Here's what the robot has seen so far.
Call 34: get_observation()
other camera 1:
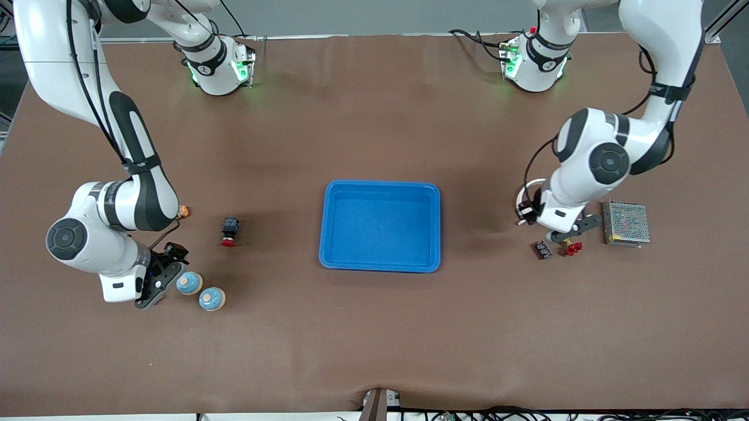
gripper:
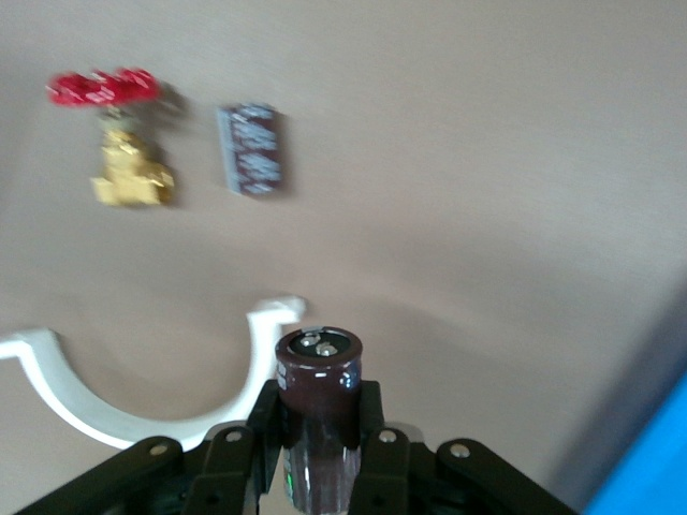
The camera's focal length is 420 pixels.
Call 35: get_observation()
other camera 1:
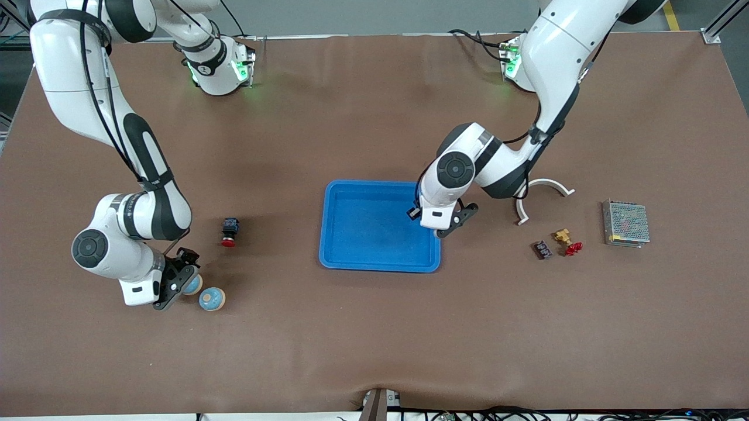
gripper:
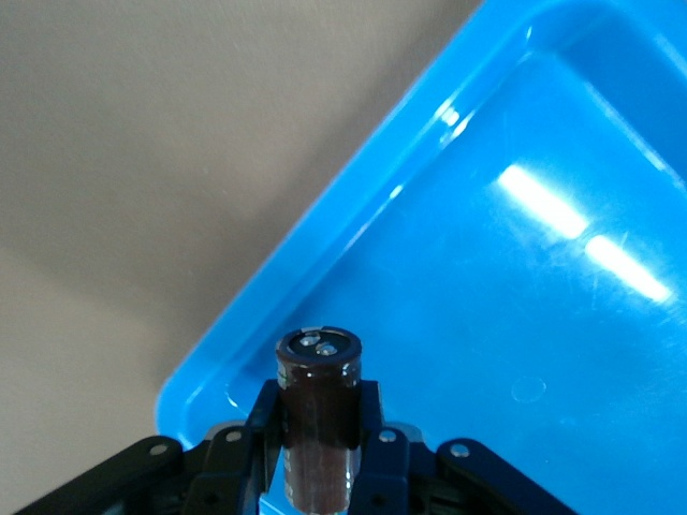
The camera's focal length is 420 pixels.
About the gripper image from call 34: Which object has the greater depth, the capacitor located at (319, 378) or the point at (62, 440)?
The point at (62, 440) is deeper.
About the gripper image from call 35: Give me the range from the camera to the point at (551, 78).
I'd estimate 16 cm.
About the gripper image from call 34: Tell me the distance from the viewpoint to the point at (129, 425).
It's about 29 cm away.
